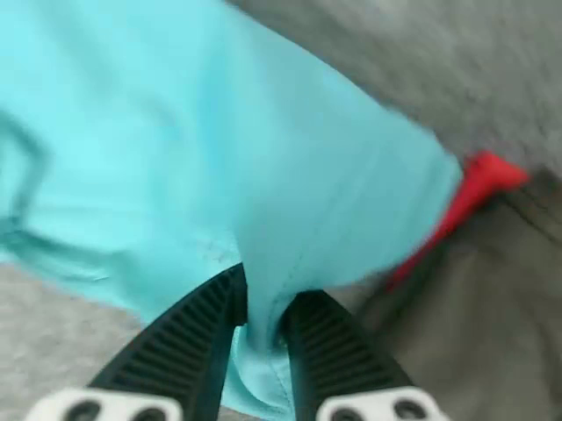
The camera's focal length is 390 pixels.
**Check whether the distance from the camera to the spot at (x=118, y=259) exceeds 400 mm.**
no

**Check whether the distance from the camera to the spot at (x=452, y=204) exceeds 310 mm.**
no

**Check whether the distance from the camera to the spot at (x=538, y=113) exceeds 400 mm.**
no

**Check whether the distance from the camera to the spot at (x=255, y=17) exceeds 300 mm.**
no

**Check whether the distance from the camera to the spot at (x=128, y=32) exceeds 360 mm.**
no

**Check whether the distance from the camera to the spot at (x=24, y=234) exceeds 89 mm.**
yes

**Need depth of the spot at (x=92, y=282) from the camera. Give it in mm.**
about 188 mm

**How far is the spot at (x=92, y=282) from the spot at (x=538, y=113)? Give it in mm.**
about 219 mm

